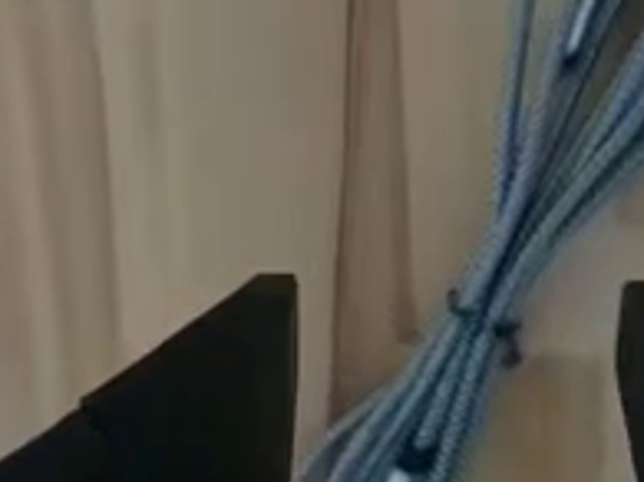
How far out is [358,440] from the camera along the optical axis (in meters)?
0.24

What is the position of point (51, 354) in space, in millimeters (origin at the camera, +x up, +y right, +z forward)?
(-26, -64, 260)

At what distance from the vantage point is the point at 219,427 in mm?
75

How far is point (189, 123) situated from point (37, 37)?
0.128 feet

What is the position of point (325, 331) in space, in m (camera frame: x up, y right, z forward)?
(-0.019, 0.001, 0.237)

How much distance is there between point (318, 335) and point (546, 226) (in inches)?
2.26

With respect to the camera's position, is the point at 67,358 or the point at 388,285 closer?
the point at 388,285

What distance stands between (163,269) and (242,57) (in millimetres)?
53

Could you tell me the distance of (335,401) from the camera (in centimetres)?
24.2

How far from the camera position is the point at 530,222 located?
0.21 meters

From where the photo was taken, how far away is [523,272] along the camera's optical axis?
0.22 metres

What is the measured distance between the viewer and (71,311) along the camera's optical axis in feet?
0.83

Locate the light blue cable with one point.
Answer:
[589, 110]

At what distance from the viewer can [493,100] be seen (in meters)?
0.21

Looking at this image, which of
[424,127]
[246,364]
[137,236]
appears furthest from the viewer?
[137,236]

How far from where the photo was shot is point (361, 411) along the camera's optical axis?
24.0 centimetres

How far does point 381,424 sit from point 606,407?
0.158ft
